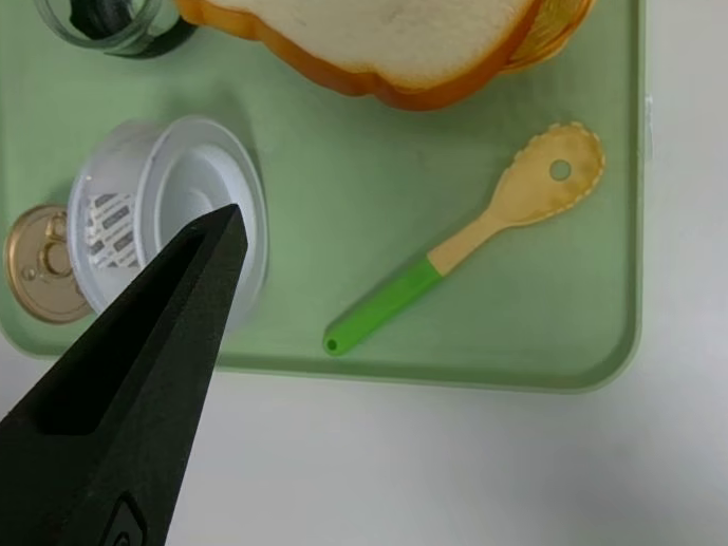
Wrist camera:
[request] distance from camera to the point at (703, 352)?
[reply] 30.4 centimeters
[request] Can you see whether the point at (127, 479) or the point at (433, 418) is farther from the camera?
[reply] The point at (433, 418)
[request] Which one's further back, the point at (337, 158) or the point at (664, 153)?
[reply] The point at (337, 158)
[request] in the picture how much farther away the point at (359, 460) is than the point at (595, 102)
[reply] 6.7 centimeters
